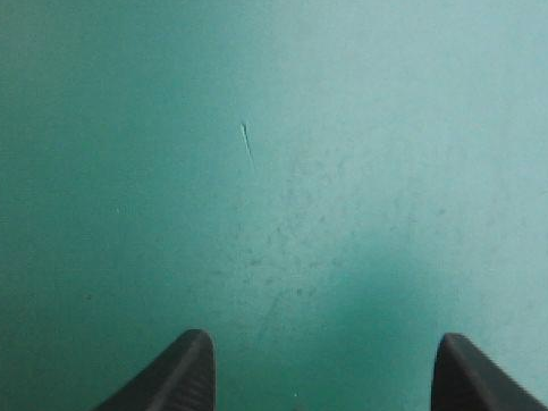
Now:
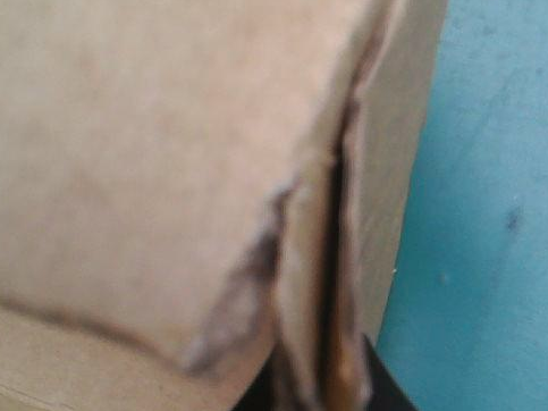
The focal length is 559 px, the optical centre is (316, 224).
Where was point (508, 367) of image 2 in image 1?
out of view
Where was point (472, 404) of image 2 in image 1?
out of view
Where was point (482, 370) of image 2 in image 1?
out of view
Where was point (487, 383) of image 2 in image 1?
out of view
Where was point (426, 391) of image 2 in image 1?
out of view
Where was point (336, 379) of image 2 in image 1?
on the gripper
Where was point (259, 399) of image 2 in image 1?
on the gripper
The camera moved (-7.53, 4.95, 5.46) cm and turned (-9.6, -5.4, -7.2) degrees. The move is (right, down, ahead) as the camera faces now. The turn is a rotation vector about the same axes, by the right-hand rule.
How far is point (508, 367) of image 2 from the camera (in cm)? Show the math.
Match in image 1: out of view, so can't triangulate
Depth ≈ 23.2 cm
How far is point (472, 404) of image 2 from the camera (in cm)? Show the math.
Match in image 1: out of view, so can't triangulate
Depth ≈ 23.6 cm
